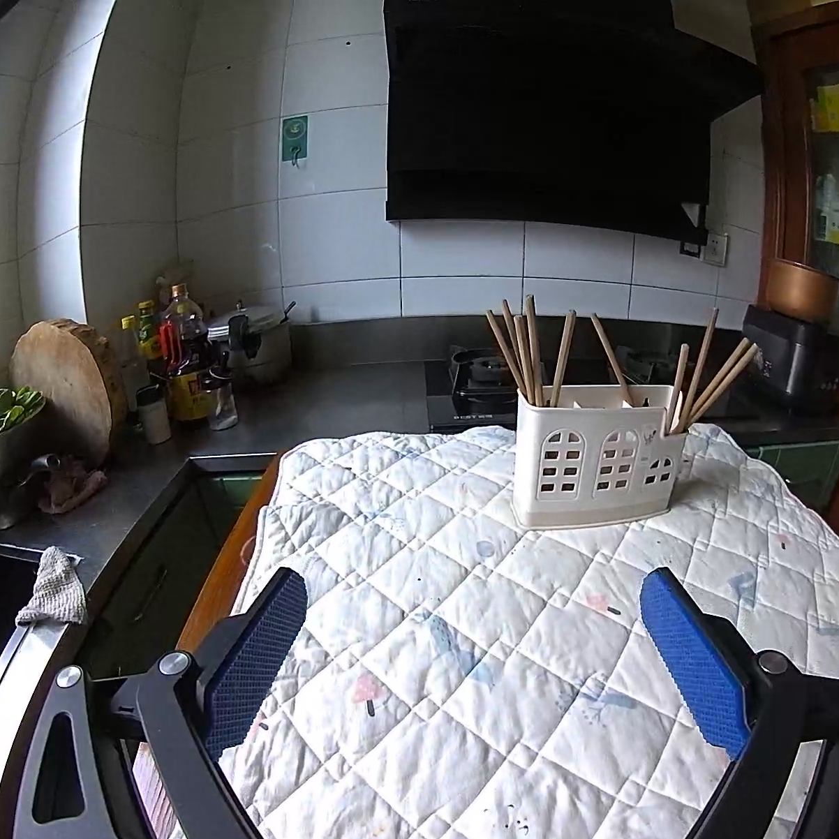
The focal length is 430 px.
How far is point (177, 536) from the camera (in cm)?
58.8
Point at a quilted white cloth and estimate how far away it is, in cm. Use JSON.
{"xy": [474, 719], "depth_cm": 26.4}
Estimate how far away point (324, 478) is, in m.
0.553
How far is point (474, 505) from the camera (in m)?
0.510
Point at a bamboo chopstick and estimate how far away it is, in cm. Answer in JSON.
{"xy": [598, 326], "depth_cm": 44.3}
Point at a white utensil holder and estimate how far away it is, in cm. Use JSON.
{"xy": [594, 461], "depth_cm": 43.3}
